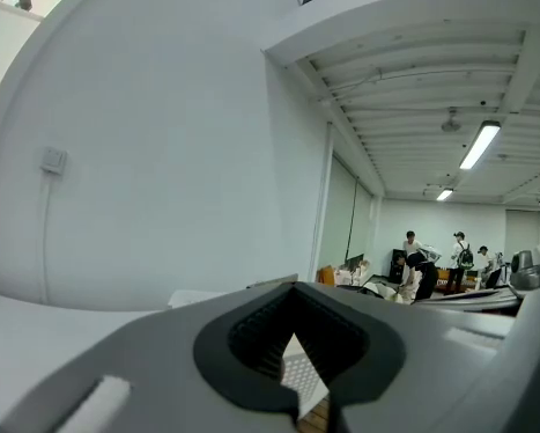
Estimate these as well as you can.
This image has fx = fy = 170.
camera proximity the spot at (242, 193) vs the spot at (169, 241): the spot at (169, 241)
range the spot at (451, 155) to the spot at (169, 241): 12 ft
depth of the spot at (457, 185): 8 ft
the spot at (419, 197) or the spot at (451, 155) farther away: the spot at (419, 197)
